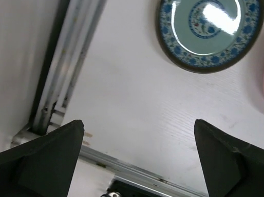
Q: How far must the jaws travel forward to reach the level of the metal rail at column 67, row 63? A rough figure will do.
A: 20 cm more.
Q: How deep is the teal plate at column 209, row 22 relative to the fingertips, in the gripper's pointing direction? A rough figure will do.
A: 19 cm ahead.
Q: Sideways adjustment for the metal rail at column 67, row 63? A rough figure will do.
A: 13 cm to the left.
Q: do i go right to grab the teal plate at column 209, row 22? True or false?
A: True.
